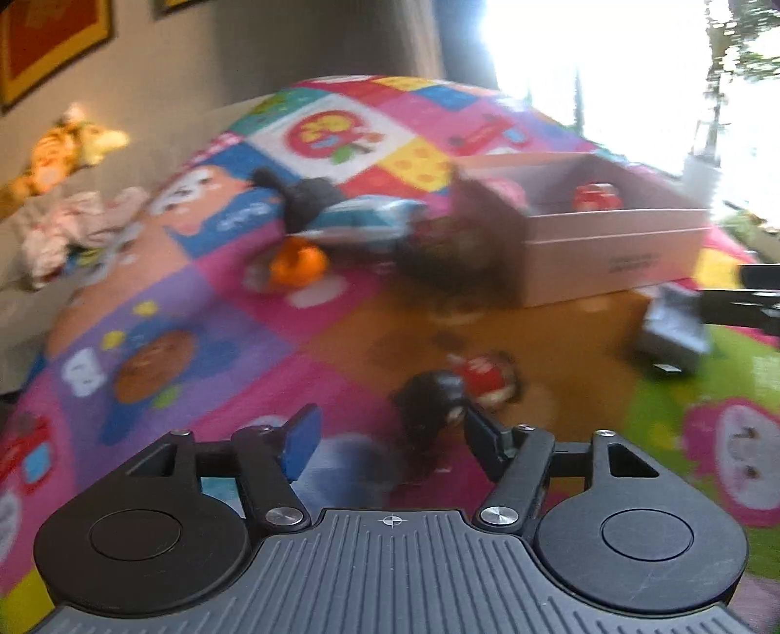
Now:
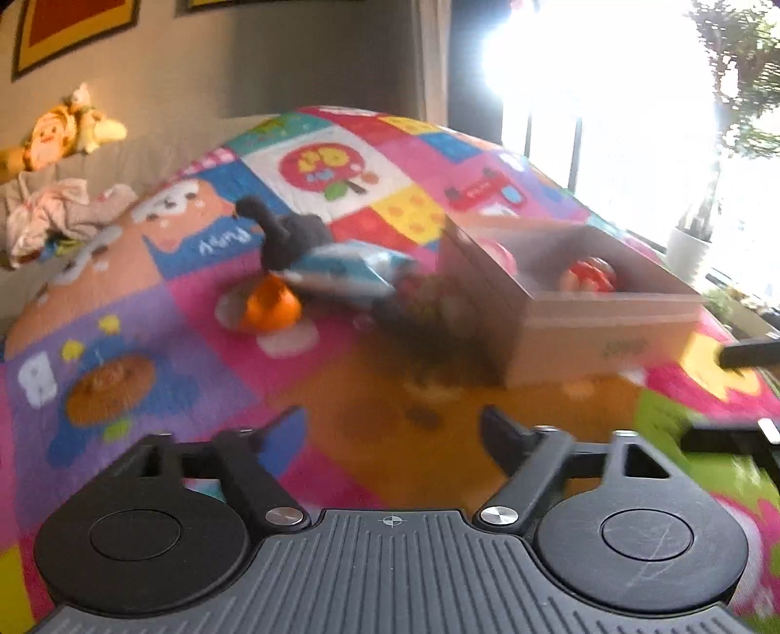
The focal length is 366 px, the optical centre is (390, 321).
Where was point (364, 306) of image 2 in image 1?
[382, 251]
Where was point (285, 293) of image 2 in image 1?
[306, 252]
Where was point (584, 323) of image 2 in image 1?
[589, 238]
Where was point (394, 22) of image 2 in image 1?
out of view
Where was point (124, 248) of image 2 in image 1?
[147, 240]
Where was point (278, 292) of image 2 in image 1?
[299, 252]
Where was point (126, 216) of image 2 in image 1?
[142, 213]
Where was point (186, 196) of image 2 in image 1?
[199, 182]
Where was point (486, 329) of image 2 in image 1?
[499, 257]
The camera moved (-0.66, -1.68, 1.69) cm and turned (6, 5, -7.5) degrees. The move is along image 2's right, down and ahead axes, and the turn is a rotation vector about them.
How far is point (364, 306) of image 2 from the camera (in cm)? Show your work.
In image 1: (382, 251)
Lens distortion: small
Corrected for the turn = (382, 251) rotated by (-6, -5, 7.5) degrees = (357, 287)
Shift in y = 287 - 306 = -19 px
Pixels from centre = 287 - 321 = -34 px
Depth = (focal length × move down - pixels from centre × move ahead) / shift = (366 × (-1.68) - (-34) × 1.69) / (-19) = (-614.88 - (-57.46)) / (-19) = -557.42 / (-19) = 29.3 cm
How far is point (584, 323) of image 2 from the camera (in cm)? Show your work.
In image 1: (589, 238)
Lens distortion: too large to triangulate
Depth ≈ 21.4 cm
